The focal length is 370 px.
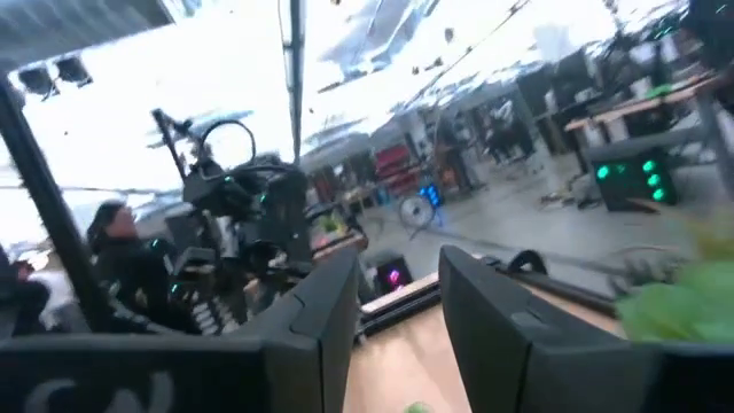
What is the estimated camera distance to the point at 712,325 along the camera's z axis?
208mm

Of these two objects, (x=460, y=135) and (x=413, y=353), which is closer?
(x=413, y=353)

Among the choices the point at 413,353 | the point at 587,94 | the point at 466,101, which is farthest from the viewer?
the point at 466,101

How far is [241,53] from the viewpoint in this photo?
3429 millimetres

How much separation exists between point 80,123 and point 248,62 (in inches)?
60.02

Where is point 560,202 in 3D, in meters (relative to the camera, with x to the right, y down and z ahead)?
(1.887, -0.053, 3.618)

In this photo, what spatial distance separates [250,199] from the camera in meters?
0.54

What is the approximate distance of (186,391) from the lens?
35 mm

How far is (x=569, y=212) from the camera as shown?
3.43 meters

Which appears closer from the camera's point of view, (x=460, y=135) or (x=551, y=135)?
(x=551, y=135)

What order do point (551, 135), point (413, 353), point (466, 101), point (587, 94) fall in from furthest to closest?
point (466, 101) → point (551, 135) → point (587, 94) → point (413, 353)

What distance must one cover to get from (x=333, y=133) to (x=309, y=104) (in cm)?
40.6

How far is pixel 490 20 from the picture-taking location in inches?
150.49

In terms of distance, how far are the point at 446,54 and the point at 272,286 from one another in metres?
4.05

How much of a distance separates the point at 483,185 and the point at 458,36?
5.296 ft

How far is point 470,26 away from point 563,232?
2.32m

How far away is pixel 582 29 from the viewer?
3271mm

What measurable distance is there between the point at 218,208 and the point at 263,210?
0.07 m

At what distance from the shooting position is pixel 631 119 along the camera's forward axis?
10.128 ft

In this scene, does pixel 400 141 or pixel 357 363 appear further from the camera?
pixel 400 141

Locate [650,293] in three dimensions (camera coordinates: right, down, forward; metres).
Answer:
(0.205, 0.061, 0.266)

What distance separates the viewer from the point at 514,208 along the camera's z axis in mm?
4023

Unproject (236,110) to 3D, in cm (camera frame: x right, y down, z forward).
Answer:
(-131.9, -99.4, 381.8)
